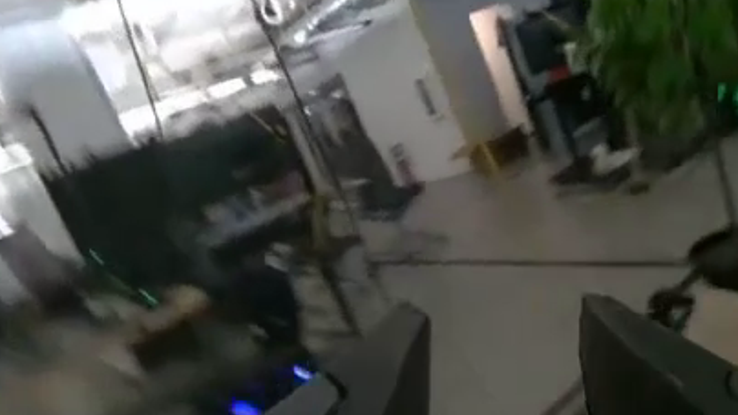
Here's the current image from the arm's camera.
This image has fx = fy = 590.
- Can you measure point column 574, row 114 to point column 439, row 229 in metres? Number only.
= 1.55
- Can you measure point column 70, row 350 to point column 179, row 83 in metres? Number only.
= 1.66
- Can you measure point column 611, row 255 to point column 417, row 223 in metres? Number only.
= 2.10
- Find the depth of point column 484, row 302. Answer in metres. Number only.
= 3.56
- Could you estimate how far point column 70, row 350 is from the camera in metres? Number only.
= 3.46
